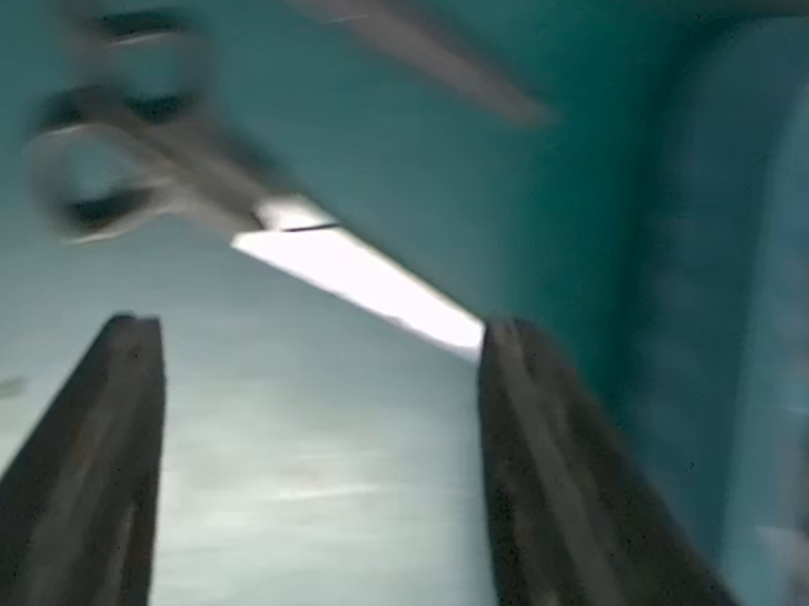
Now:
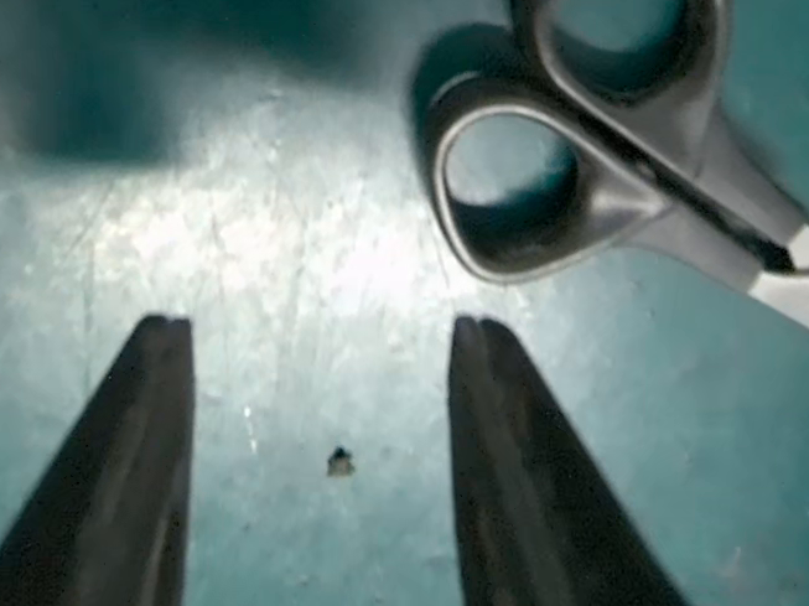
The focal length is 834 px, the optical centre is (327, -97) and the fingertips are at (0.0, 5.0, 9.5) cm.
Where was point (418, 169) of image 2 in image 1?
[29, 182]
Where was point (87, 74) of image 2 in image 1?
out of view
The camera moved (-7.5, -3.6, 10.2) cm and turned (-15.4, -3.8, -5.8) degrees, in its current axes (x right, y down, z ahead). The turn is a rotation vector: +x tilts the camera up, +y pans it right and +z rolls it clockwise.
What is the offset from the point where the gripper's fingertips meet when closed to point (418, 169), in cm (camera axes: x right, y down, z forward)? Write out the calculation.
Same point in image 1: (29, 182)
Lens distortion: small
Corrected for the turn = (29, 182) rotated by (15.4, 3.8, 5.8) degrees = (88, -81)
Shift in x = 88 - 418 = -330 px
Pixels from centre = 88 - 327 = -239 px
Depth = (focal length × move right - pixels from centre × move ahead) / shift = (834 × (-7.5) - (-239) × 10.2) / (-330) = (-6255 - (-2437.8)) / (-330) = -3817.2 / (-330) = 11.6 cm
Right of the camera ≈ 1.3 cm
Down from the camera ≈ 3.5 cm
From the fingertips = (right, down, depth) - fingertips = (1.3, 3.5, 11.6) - (0.0, 5.0, 9.5) = (1.3, -1.5, 2.1) cm
Between the fingers? no
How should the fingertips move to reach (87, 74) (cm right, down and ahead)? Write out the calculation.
Same point in image 1: out of view, so can't triangulate
Estimated depth ≈ 10.8 cm
Right of the camera = (x - centre x) × depth / focal length = (87 - 327) × 10.8 / 834 = -3.1 cm
Down from the camera = (y - centre y) × depth / focal length = (74 - (-97)) × 10.8 / 834 = 2.2 cm
From the fingertips = (right, down, depth) - fingertips = (-3.1, 2.2, 10.8) - (0.0, 5.0, 9.5) = (-3.1, -2.8, 1.3) cm
Between the fingers? no
